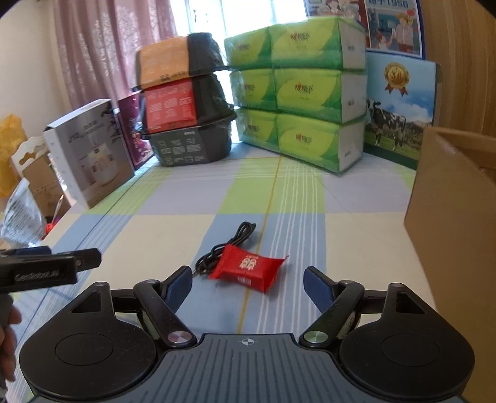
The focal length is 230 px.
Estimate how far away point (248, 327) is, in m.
0.184
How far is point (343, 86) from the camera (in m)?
0.264
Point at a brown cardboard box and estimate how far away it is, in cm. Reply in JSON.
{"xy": [433, 219], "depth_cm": 17.1}
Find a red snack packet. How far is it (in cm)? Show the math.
Pixel: (241, 266)
Endpoints: (219, 261), (276, 275)
Apparent size = sqrt((276 - 219)**2 + (275 - 261)**2) = 59 px
Physical size ~ 5.7 cm
Distance from the camera = focal length * physical size / apparent size = 230 * 5.7 / 59 = 22.2 cm
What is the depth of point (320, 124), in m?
0.322
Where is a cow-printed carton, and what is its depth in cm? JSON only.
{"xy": [403, 87], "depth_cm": 27.4}
